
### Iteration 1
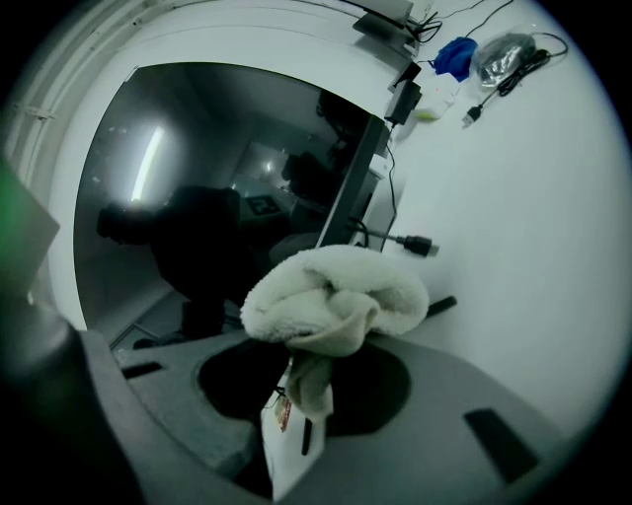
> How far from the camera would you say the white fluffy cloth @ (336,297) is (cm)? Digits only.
7

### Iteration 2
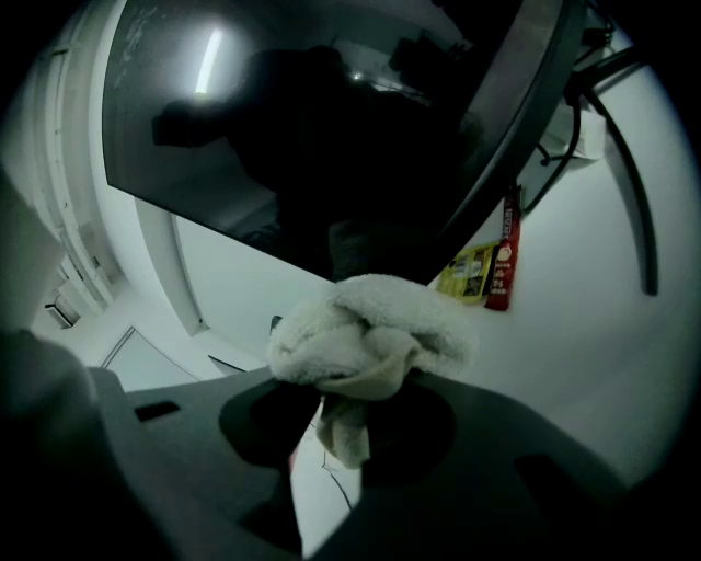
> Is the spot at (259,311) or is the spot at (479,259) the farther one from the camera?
spot at (259,311)
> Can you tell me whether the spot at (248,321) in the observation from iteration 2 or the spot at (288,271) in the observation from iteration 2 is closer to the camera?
spot at (288,271) in the observation from iteration 2
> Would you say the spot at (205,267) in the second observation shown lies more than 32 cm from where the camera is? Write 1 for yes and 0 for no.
1

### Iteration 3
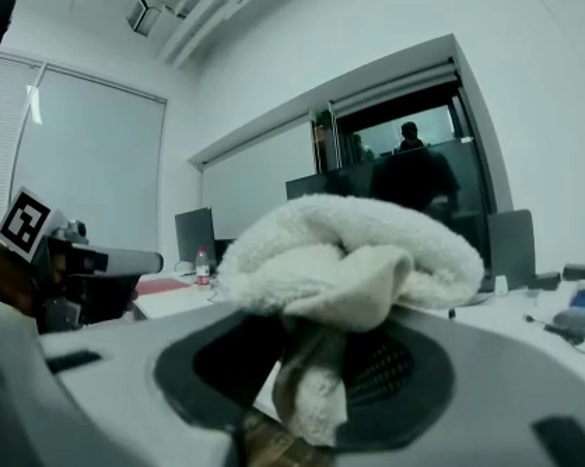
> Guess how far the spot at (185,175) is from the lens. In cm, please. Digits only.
184
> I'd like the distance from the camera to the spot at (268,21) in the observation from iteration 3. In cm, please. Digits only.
114
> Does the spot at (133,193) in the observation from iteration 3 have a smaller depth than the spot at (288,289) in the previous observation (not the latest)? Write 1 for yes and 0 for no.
0
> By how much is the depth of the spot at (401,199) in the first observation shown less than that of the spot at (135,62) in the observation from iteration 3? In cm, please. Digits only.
109
